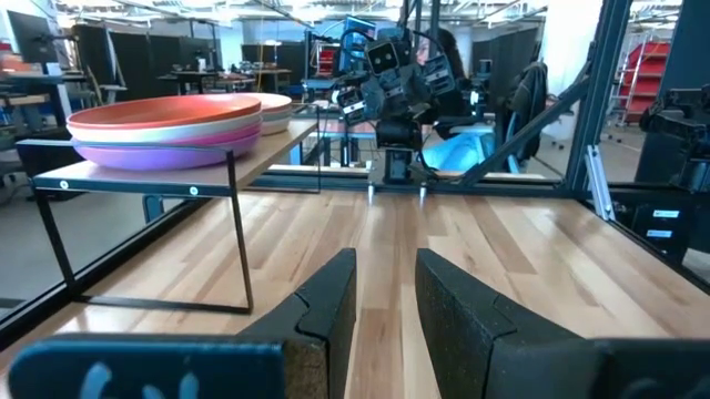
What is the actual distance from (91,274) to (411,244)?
415mm

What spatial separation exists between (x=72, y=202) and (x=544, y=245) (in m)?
3.82

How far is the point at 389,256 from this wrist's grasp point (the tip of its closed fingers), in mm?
400

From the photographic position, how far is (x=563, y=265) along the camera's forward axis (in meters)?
0.48

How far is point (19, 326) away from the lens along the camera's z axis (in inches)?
13.64

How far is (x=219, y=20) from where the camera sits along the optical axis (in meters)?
4.46

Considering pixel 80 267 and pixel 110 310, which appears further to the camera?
pixel 80 267

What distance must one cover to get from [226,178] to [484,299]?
307 millimetres

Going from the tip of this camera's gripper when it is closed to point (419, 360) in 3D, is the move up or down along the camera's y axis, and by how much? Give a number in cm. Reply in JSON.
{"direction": "down", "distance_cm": 12.4}

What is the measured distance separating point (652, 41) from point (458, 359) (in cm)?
515.4

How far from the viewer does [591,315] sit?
38.4cm

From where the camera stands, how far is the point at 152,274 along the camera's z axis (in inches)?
17.95

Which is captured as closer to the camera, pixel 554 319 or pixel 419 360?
pixel 419 360

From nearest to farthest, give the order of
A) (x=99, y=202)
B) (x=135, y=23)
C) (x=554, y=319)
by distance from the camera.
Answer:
(x=554, y=319) < (x=99, y=202) < (x=135, y=23)

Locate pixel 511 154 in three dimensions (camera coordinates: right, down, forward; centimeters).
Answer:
(31.3, -9.8, 72.4)

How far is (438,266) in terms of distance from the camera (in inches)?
3.56

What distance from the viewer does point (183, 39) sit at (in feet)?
15.19

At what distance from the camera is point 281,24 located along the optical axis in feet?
14.71

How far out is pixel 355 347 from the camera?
33.9 cm

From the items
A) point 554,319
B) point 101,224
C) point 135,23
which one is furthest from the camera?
point 135,23

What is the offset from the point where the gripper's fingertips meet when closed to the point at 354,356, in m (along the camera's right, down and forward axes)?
(-0.013, 0.122, 0.219)

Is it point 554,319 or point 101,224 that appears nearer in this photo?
point 554,319

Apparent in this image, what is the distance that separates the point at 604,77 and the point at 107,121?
770mm

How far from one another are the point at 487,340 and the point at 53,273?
2.70 meters

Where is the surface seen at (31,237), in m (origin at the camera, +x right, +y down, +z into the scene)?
(-2.277, 0.244, 2.483)

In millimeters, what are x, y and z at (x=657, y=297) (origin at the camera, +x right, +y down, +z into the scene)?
(351, 111, 416)

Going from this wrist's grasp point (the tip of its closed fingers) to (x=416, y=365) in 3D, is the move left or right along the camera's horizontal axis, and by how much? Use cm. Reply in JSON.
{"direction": "right", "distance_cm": 4.3}
